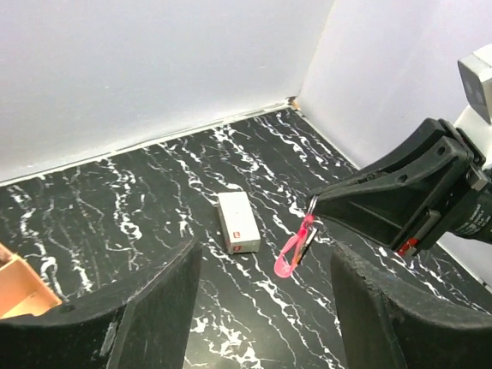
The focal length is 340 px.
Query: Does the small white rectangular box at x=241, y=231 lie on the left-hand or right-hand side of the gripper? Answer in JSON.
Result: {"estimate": "left"}
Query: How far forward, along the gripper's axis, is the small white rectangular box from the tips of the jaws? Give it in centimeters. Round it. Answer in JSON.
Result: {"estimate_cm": 26}
